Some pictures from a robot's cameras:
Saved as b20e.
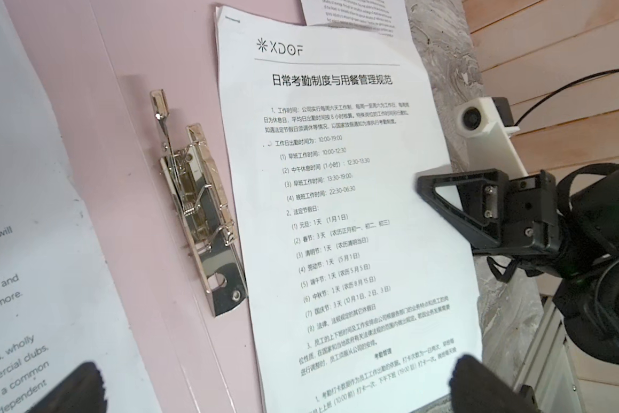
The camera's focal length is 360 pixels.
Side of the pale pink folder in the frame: left.
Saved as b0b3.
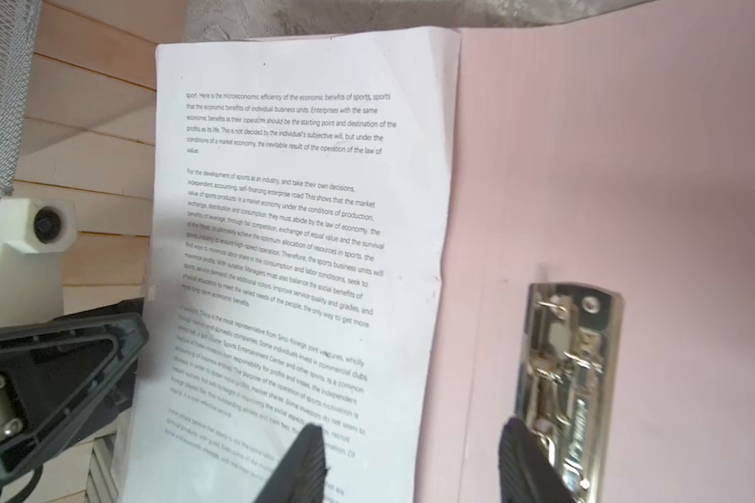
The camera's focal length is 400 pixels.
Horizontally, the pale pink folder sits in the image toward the right.
